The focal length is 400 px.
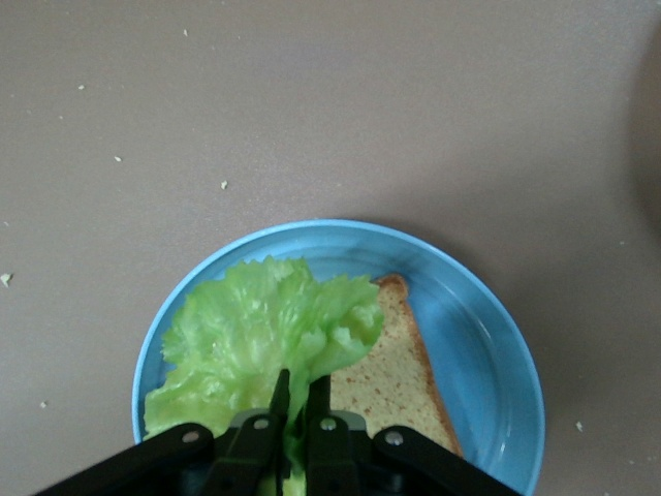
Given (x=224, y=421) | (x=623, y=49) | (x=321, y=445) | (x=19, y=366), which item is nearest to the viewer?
(x=321, y=445)

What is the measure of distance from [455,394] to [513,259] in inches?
2.93

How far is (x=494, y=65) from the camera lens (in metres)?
0.195

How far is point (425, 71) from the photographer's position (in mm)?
199

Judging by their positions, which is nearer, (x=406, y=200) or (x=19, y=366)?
(x=406, y=200)

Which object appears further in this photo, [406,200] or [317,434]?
[406,200]

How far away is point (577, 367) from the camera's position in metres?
0.203

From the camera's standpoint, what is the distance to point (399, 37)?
0.653 feet

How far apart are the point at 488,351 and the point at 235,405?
0.396ft

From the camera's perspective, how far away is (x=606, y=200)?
0.195 metres

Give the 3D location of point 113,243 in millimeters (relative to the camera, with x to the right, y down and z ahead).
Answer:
(-124, -4, 224)

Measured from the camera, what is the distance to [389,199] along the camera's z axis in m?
0.206

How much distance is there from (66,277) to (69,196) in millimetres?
46

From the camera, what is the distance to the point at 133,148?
21.8cm

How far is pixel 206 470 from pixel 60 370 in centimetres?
18.1

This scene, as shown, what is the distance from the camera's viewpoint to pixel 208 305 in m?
0.156

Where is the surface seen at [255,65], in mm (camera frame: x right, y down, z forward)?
(-40, -96, 207)

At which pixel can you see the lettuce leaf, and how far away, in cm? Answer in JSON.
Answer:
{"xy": [270, 339], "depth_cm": 14.3}
